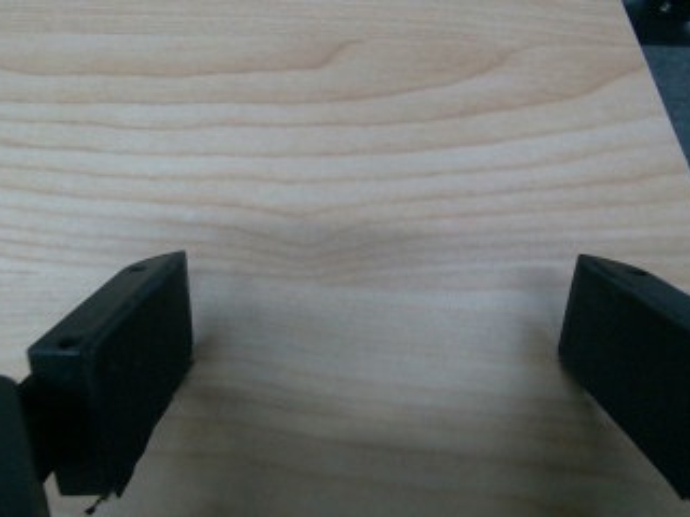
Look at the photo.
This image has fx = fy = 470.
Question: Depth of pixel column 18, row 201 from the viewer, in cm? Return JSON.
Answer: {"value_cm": 11.9}

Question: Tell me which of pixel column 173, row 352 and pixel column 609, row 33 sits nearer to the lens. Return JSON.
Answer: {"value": "pixel column 173, row 352"}

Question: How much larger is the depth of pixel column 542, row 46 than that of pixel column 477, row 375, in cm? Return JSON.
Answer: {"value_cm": 5.0}

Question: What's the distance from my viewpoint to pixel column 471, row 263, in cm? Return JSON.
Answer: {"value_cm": 11.5}

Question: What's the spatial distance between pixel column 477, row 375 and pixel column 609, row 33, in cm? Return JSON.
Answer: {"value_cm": 12.7}

